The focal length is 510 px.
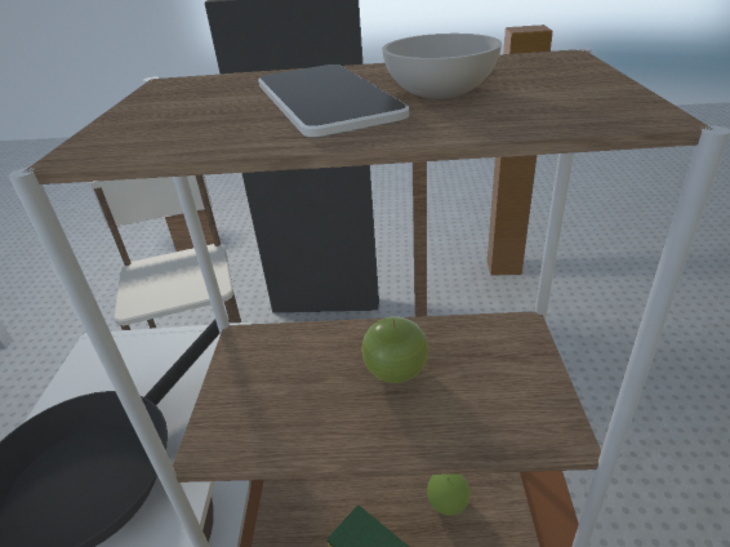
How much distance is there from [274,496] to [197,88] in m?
0.638

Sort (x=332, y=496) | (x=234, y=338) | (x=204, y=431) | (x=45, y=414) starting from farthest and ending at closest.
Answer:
1. (x=332, y=496)
2. (x=45, y=414)
3. (x=234, y=338)
4. (x=204, y=431)

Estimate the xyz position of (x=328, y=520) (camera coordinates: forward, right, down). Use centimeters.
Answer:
(78.1, -5.6, 37.5)

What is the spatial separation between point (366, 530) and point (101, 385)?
0.470 m

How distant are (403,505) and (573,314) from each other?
1.871 metres

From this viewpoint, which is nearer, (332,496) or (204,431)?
(204,431)

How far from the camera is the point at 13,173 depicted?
0.312 m

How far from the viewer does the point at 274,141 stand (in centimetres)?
32.7

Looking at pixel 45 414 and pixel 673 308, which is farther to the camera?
pixel 673 308

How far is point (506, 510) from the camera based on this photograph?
30.51 inches

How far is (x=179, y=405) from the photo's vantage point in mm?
767

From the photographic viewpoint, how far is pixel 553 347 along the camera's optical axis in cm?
60.2

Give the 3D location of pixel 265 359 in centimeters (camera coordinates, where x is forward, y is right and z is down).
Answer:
(61.9, -12.1, 10.4)

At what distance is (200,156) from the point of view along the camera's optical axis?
12.34 inches

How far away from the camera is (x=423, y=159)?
0.999 feet

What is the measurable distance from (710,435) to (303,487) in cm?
168.6

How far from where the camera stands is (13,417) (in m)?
2.127
